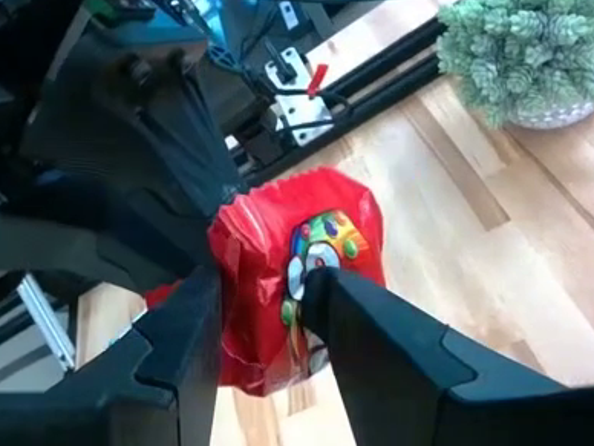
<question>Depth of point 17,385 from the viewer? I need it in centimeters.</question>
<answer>201.3 centimeters</answer>
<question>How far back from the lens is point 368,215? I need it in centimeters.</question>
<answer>12.4 centimeters</answer>
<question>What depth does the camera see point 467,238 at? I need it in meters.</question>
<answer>0.469 meters</answer>
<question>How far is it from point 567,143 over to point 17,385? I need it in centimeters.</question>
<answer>223.7 centimeters</answer>
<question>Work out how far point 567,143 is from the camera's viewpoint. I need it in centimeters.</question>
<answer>47.0 centimeters</answer>
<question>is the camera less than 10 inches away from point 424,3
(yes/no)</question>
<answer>no</answer>
